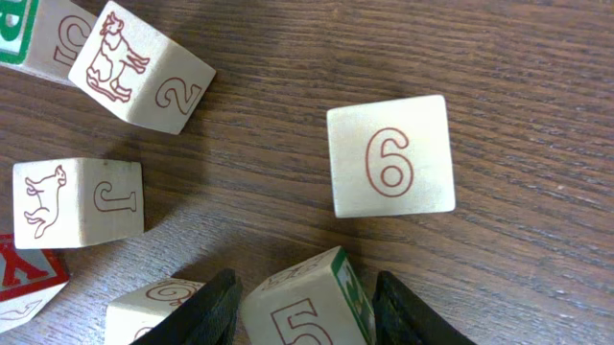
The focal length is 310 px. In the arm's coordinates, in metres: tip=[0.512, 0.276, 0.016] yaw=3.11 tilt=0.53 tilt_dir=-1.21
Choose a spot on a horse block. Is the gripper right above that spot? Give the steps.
Horse block: pixel (139, 73)
Spot straight below the gripper: (303, 285)
Gap right in the picture ~ -0.052 m
Gap up in the picture ~ 0.065 m
Picture right, in the arm's axes = (cos(yaw), sin(yaw)) = (cos(3.11), sin(3.11)) = (-1.000, 0.032)
Picture up, in the arm's axes = (-sin(yaw), cos(yaw)) = (-0.032, -1.000)
Move = gap right * picture right + gap up * picture up = -0.052 * (-1.000, 0.032) + 0.065 * (-0.032, -1.000) = (0.050, -0.067) m
Target = tip + move = (0.512, 0.276) + (0.050, -0.067) = (0.562, 0.209) m
Distance to move = sqrt(0.050**2 + (-0.067)**2) = 0.084 m
Lined up (within 0.02 m)? 0.084 >= 0.02, so no
